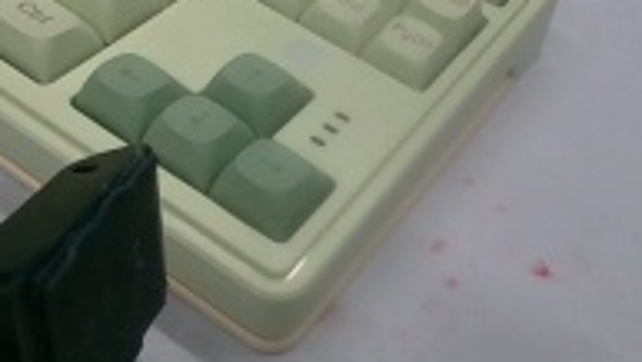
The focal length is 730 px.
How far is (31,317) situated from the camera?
0.067 m

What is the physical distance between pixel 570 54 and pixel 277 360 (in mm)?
156

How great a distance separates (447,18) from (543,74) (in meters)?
0.066

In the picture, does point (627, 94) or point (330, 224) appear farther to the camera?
point (627, 94)

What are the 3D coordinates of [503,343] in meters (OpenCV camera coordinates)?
(0.042, 0.038, 0.165)

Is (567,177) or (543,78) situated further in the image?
(543,78)

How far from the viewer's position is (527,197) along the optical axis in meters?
0.197

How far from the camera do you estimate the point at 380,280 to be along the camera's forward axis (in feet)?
0.559

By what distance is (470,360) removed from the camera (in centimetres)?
16.1

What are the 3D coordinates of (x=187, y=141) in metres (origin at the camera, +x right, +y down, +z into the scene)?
(-0.027, -0.008, 0.149)

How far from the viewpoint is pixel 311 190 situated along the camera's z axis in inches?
5.87

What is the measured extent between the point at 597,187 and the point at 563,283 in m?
0.040

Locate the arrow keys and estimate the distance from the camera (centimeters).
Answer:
(204, 134), 15.0 centimeters

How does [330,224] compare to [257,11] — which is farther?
[257,11]

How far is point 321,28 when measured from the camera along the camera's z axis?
184 mm

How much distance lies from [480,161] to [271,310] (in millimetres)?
87

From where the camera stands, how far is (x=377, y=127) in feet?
0.549

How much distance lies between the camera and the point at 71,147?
0.503 ft
